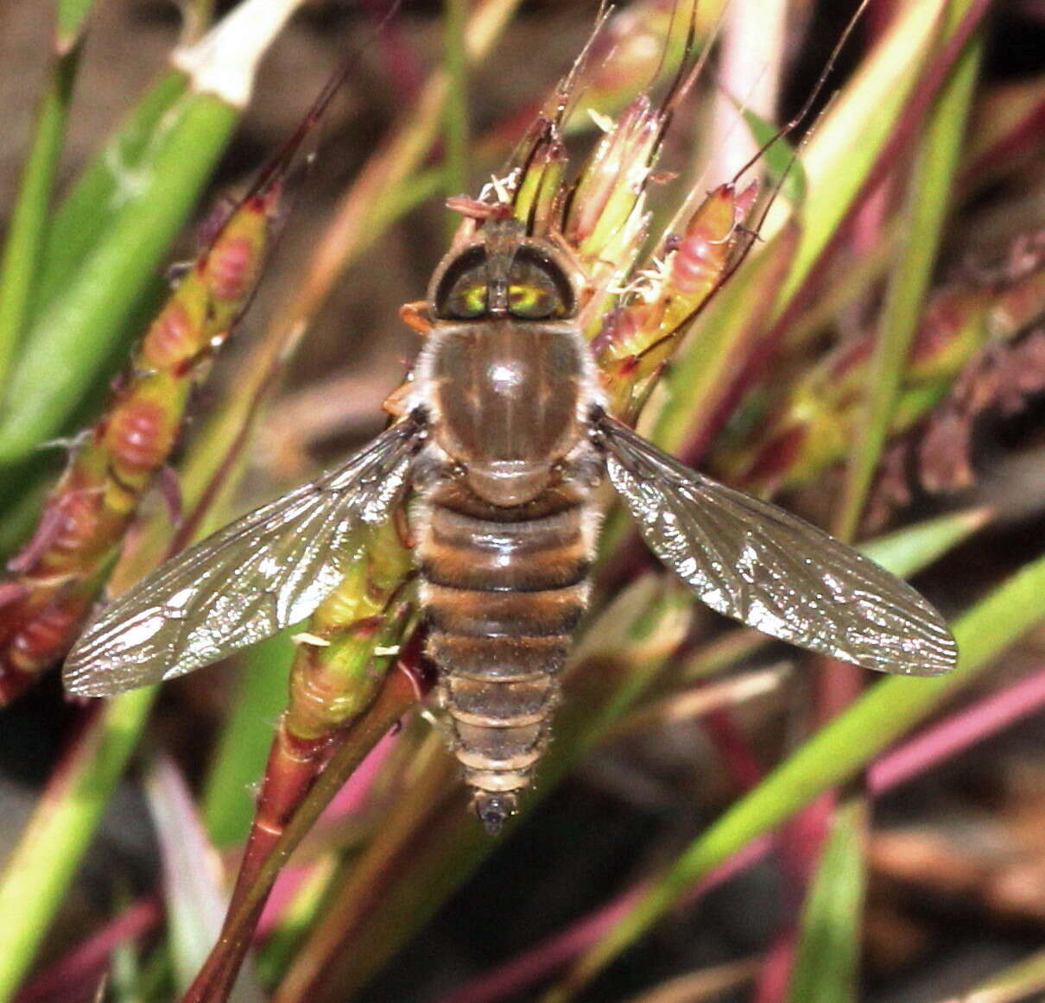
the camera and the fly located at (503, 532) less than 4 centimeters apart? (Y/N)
N.
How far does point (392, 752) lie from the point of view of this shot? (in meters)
0.064 meters.
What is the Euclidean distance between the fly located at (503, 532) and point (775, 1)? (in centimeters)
2.2 centimeters.
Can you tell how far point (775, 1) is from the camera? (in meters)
0.067 meters.
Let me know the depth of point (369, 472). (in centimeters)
5.7 centimeters.
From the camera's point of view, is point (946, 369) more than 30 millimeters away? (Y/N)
Y.
